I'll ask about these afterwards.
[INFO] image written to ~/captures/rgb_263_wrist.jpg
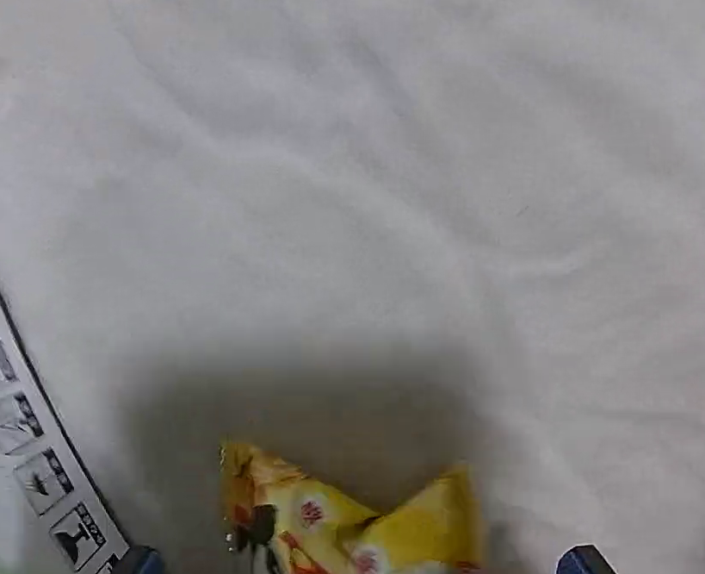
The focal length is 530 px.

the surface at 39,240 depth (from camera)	16 cm
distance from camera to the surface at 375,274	16 cm
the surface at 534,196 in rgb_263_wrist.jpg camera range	15 cm
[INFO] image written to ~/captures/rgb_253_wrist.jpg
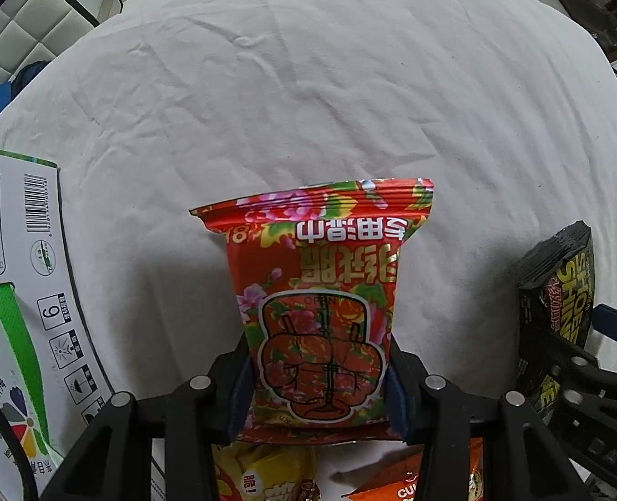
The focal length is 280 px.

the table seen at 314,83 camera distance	13 cm
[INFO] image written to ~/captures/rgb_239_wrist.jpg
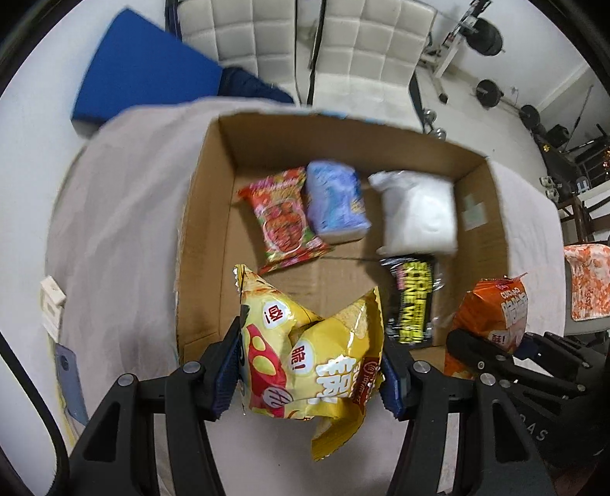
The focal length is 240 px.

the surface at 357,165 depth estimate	29 cm
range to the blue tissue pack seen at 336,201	27 cm
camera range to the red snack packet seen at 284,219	27 cm
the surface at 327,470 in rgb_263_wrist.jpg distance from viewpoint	16 cm
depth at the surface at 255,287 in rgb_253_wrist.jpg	8 cm
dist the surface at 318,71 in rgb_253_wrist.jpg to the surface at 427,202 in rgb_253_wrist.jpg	10 cm
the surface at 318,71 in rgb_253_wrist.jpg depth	12 cm
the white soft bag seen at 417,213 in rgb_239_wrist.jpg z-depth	25 cm
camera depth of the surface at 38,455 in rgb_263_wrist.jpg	14 cm
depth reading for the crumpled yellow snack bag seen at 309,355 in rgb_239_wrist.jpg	8 cm
